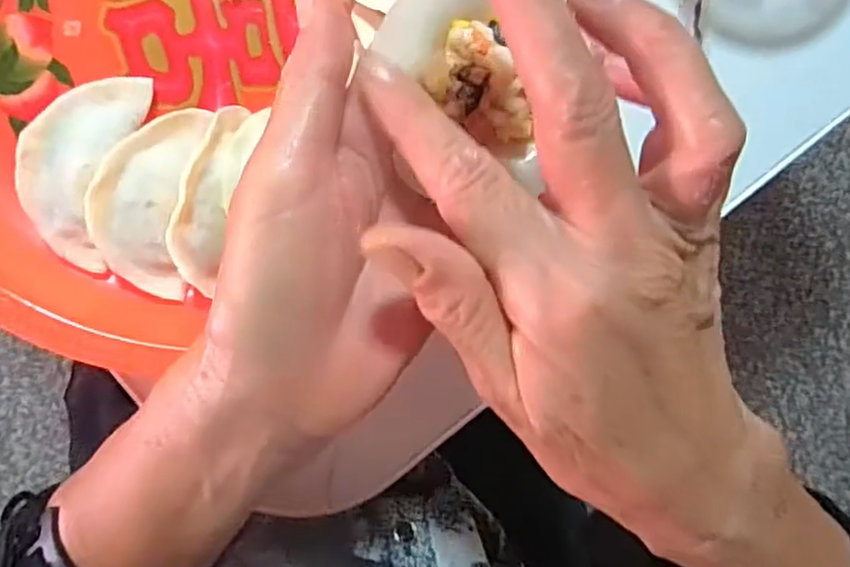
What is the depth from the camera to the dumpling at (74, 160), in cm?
26.3
